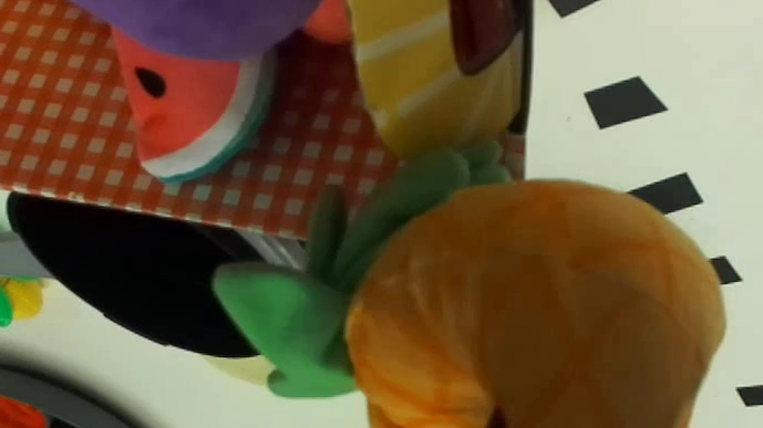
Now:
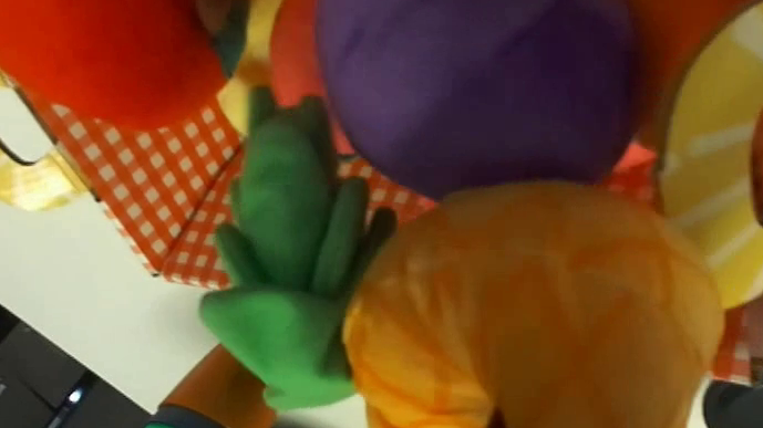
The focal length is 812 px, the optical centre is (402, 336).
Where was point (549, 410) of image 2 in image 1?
moved
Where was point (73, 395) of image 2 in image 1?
out of view
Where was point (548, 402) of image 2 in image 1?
moved
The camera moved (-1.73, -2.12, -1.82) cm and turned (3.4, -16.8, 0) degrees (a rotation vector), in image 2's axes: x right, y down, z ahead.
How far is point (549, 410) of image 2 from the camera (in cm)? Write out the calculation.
In image 1: it moved, so can't triangulate
Depth ≈ 12.9 cm
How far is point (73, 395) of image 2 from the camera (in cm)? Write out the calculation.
In image 1: out of view, so can't triangulate
Depth ≈ 237.4 cm
